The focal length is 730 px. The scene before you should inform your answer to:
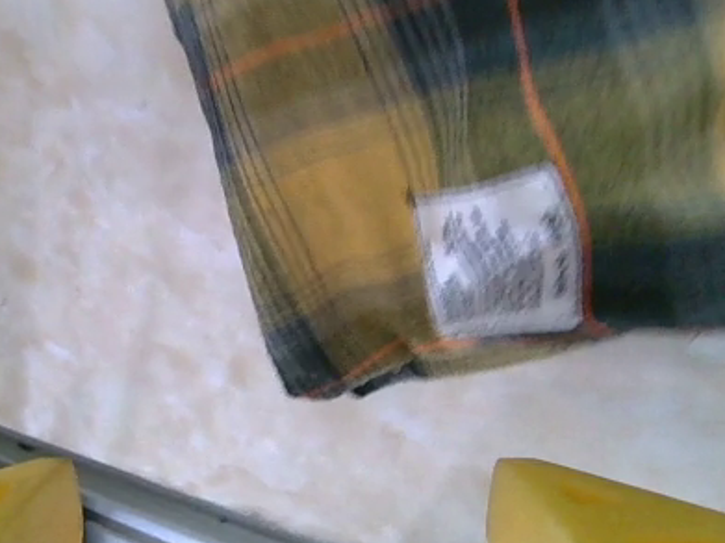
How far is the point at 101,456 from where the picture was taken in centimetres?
36.0

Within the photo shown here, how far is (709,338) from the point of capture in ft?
0.659

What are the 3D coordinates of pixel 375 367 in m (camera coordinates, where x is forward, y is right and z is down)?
(0.237, 0.004, 0.030)

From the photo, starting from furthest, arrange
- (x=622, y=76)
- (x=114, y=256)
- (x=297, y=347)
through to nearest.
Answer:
(x=114, y=256) → (x=297, y=347) → (x=622, y=76)

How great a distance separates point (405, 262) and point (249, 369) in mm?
98

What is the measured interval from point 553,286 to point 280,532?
0.561 ft

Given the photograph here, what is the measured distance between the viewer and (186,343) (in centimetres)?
30.7

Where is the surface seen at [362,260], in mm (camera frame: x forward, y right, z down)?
(225, 0, -4)

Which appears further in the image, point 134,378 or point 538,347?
point 134,378

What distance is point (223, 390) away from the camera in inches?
11.88

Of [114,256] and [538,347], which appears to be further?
[114,256]

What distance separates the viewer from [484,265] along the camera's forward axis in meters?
0.209

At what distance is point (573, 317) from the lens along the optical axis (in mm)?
195

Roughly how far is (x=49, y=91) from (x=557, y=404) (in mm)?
248

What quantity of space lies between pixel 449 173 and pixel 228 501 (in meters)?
0.190

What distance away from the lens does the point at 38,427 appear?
1.268 ft

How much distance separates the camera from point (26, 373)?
0.379m

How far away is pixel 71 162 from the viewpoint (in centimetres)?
31.7

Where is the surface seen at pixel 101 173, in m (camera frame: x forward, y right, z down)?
(0.308, -0.115, -0.043)

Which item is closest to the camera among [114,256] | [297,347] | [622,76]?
[622,76]

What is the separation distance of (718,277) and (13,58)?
0.301 m

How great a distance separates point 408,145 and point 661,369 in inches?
3.60

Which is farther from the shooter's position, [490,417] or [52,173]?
[52,173]
